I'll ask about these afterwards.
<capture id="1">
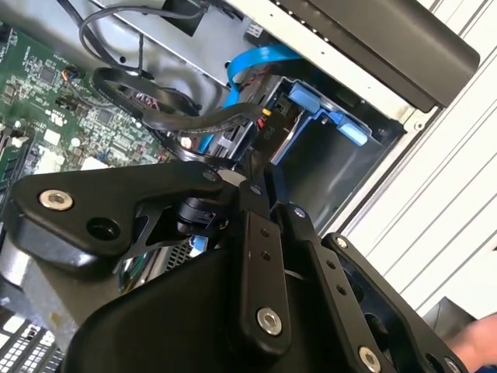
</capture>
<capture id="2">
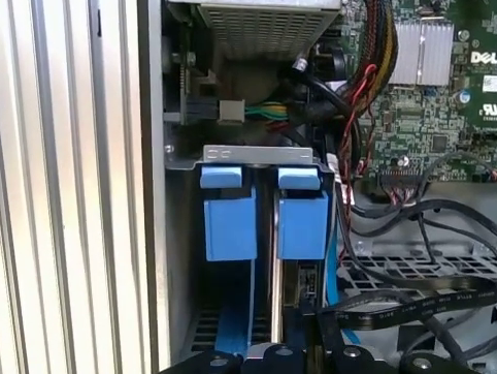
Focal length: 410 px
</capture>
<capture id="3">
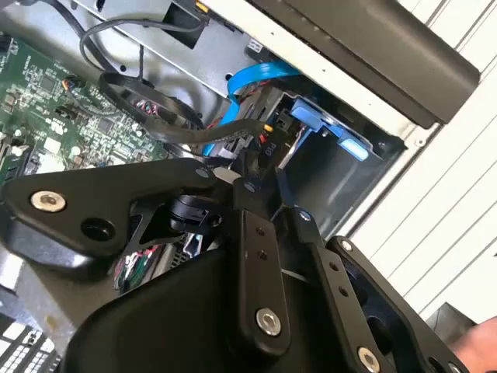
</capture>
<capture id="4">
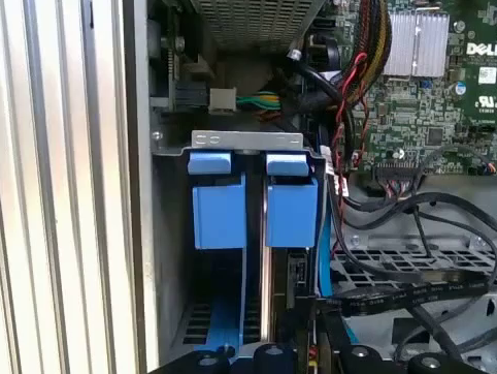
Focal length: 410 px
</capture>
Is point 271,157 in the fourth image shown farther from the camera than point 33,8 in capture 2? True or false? False.
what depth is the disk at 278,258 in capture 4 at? 17.5 centimetres.
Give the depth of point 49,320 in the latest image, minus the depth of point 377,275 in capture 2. 6.5 centimetres.
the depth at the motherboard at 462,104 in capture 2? 29.5 centimetres.
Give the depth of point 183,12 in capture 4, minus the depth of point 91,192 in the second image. -14.9 centimetres.
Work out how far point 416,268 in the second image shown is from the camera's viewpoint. 29.1 centimetres.
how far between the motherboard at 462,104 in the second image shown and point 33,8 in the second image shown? 32.0 centimetres.
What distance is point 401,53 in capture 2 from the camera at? 28.3 centimetres.
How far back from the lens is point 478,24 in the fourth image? 28.5 centimetres.
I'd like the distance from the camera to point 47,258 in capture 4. 33.1 centimetres.
